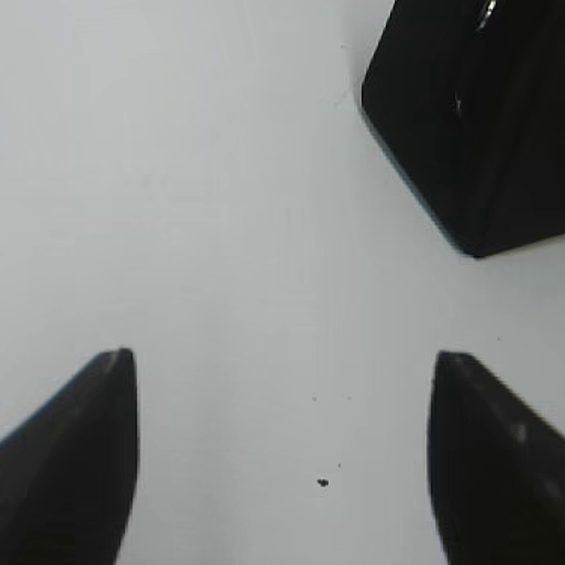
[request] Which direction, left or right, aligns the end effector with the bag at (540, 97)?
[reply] right
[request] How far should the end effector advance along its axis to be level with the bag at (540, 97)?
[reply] 25.5 cm
